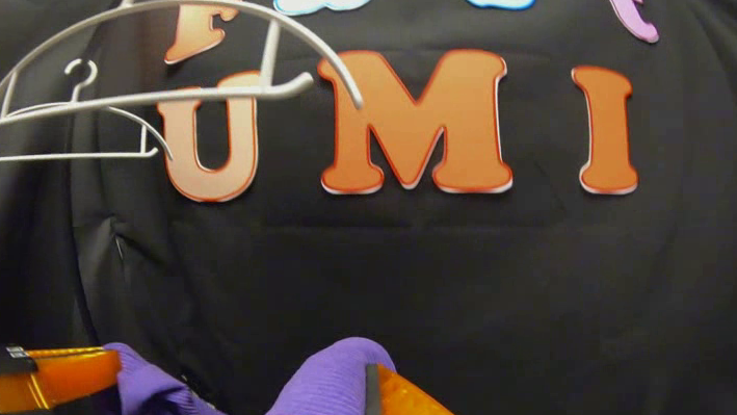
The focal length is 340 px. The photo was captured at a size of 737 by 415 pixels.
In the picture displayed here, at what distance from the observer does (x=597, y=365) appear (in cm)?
61.1

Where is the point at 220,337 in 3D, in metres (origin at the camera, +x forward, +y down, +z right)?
(0.777, 0.395, -0.398)

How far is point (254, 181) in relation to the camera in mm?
710

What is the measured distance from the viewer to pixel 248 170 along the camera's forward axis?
71.3 cm

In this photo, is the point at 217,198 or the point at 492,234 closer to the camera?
the point at 492,234

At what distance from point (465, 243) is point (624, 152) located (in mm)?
447

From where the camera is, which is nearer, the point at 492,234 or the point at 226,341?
the point at 492,234

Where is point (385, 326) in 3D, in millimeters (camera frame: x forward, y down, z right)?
(692, 295, 39)

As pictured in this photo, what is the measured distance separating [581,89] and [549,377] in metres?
0.760

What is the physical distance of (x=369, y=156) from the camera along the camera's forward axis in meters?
0.663

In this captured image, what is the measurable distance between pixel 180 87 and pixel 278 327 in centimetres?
71.9

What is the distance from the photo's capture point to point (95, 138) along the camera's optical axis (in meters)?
0.683

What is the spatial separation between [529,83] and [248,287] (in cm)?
81.7

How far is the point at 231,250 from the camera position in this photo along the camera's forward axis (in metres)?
0.740

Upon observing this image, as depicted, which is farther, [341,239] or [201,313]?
[201,313]

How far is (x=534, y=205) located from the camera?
621 mm

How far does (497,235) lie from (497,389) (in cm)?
43.7

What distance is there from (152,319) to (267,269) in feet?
1.578

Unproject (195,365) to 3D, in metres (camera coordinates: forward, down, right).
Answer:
(0.839, 0.559, -0.542)

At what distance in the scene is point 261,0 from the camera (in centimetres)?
65.3

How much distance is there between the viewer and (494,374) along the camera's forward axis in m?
0.655
